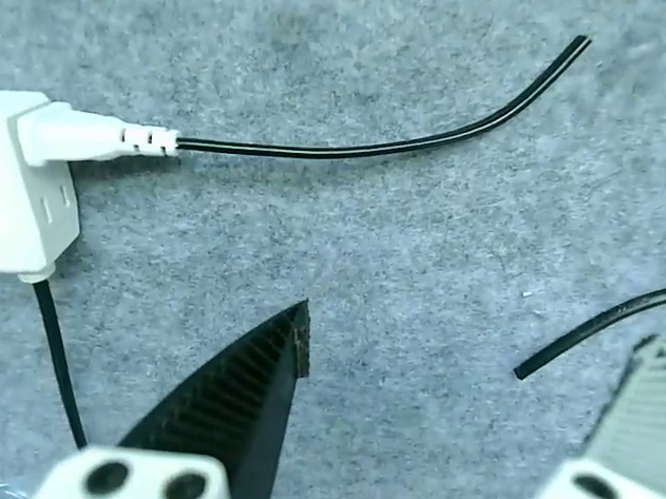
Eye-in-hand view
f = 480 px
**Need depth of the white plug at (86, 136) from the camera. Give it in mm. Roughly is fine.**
139 mm.

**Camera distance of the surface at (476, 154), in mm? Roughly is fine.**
161 mm.

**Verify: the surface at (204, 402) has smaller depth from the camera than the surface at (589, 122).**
Yes.

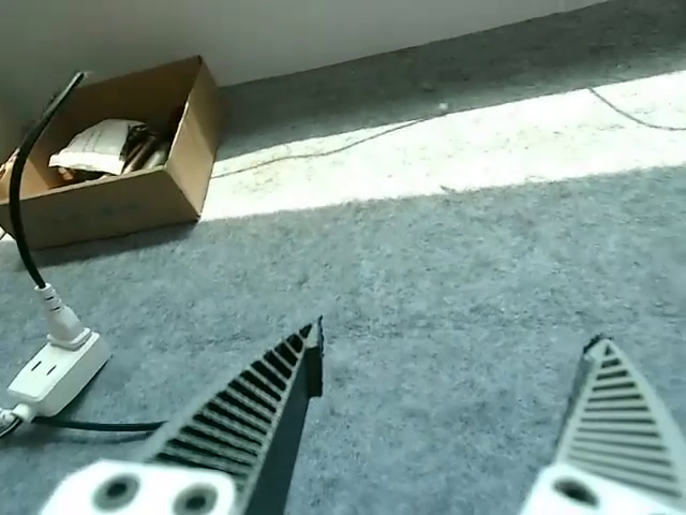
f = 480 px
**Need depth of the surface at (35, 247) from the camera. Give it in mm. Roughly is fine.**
375 mm.

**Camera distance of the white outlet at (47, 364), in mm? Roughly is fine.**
268 mm.

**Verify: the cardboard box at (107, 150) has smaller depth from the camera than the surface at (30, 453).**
No.

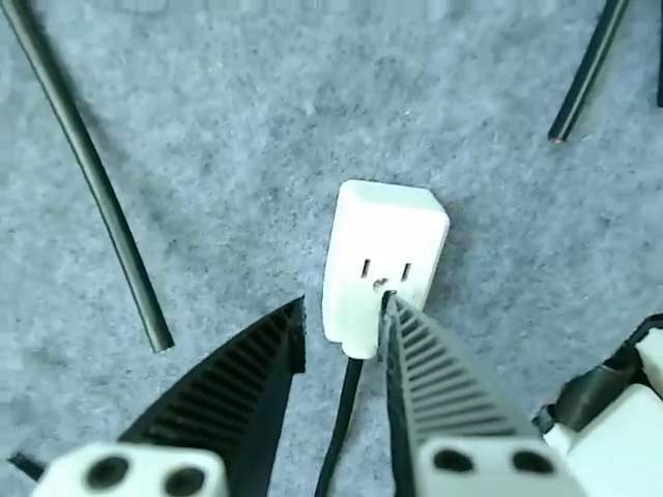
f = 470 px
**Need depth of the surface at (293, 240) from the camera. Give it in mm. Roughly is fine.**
148 mm.

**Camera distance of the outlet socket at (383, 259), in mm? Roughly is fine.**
129 mm.

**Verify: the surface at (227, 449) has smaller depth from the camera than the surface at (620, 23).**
Yes.

